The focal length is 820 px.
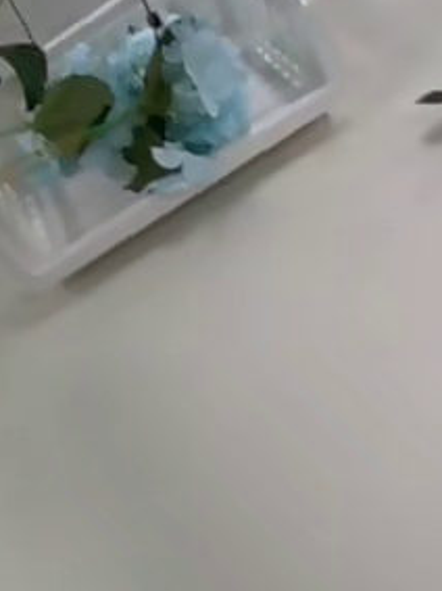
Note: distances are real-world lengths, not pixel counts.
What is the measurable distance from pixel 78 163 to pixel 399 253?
1.349ft

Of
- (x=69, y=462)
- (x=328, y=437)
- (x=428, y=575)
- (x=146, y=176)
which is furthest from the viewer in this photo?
(x=146, y=176)

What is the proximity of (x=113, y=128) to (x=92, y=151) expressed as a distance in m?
0.04

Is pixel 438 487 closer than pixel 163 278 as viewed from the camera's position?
Yes

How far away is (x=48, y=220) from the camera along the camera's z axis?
876mm

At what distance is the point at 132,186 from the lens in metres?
0.84

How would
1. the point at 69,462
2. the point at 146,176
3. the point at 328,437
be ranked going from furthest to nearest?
the point at 146,176 → the point at 69,462 → the point at 328,437

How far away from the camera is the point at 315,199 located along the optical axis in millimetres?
730

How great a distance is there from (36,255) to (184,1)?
0.34 metres

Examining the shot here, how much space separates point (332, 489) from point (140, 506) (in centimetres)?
14.2

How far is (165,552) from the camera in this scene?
54.6 cm

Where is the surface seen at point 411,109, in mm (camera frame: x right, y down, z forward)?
(168, -163, 757)

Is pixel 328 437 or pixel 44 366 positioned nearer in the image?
pixel 328 437

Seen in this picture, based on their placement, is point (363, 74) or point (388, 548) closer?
point (388, 548)

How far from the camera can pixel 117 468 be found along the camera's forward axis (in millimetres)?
614

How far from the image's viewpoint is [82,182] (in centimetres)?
89.7

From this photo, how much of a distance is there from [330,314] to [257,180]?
201 millimetres

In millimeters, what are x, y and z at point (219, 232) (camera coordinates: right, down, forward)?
(-2, -56, 754)

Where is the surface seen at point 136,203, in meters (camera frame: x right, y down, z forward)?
(-0.080, -0.085, 0.770)

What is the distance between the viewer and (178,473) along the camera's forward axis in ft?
1.93

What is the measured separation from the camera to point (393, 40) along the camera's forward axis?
84.2cm

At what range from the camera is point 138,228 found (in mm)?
771

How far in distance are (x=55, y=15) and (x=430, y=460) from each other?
217.1 cm
